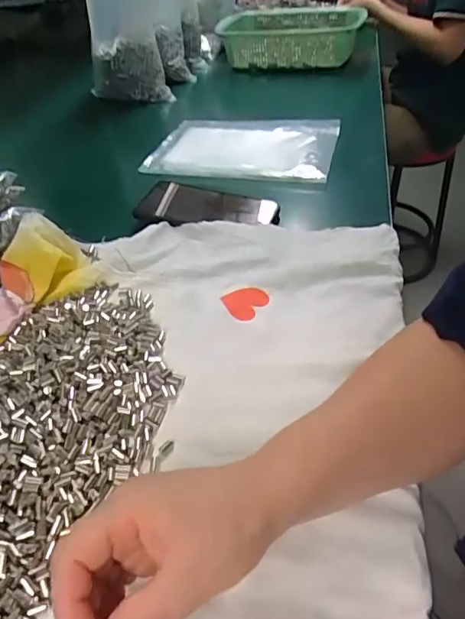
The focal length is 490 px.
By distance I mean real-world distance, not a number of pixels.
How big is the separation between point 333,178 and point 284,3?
0.95 m

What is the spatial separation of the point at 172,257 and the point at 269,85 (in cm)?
62.3

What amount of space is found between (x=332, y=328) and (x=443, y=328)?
4.83 inches

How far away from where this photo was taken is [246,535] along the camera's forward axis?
228 mm

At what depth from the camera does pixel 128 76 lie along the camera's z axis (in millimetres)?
889

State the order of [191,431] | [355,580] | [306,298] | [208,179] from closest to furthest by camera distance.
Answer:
1. [355,580]
2. [191,431]
3. [306,298]
4. [208,179]

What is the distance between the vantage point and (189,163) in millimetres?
692

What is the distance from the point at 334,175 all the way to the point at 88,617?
0.56 meters

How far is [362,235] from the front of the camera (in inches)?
20.97

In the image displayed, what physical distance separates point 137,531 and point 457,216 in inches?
58.73

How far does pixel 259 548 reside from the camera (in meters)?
0.23

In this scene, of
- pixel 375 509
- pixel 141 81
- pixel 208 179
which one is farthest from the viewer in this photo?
pixel 141 81

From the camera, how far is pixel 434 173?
64.17 inches

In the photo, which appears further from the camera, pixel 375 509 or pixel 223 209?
pixel 223 209

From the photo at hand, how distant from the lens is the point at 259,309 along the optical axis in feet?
1.50

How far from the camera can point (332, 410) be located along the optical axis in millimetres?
294

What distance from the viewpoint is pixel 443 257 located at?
1.54 metres

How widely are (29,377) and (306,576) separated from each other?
0.24m

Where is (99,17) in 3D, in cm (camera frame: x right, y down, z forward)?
(-23.2, -50.7, 85.2)

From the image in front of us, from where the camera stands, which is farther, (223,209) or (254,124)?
(254,124)

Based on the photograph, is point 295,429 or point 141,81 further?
point 141,81

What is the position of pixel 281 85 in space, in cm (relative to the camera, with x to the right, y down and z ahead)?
(9.8, -45.4, 99.4)

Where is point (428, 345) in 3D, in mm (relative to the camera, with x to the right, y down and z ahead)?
(127, 23, 316)
